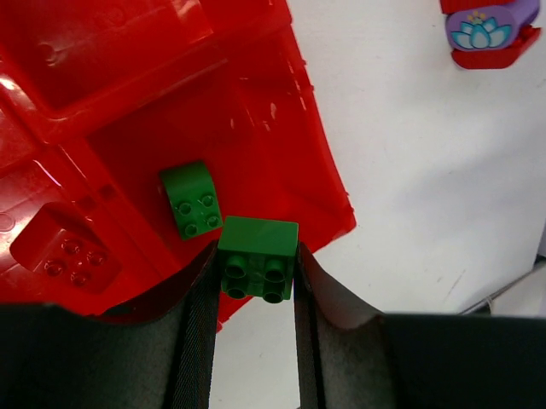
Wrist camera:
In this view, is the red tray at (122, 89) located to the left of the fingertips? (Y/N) Y
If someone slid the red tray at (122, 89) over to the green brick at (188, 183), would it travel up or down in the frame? down
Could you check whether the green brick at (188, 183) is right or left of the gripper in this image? left
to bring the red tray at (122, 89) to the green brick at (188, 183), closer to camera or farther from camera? farther
